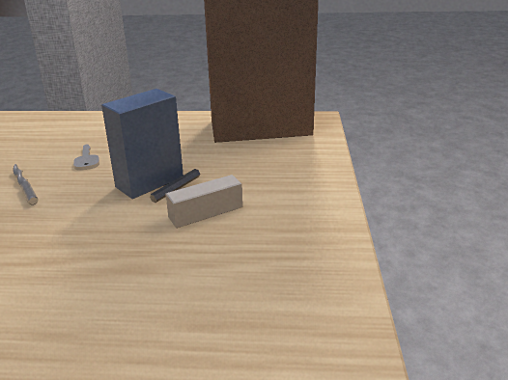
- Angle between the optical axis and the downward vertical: 59 deg
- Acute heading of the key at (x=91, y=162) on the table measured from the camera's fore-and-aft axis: 16 deg
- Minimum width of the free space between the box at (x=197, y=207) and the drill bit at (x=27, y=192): 5 inches
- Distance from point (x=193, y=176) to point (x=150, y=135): 2 inches
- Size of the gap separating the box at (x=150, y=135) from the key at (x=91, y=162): 2 inches
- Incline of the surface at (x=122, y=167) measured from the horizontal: 90 deg
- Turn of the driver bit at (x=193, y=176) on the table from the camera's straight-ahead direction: 38 deg
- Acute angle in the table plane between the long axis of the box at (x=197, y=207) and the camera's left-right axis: 29 deg
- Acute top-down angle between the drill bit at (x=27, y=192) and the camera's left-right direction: 56 deg
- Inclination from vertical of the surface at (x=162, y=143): 0 deg
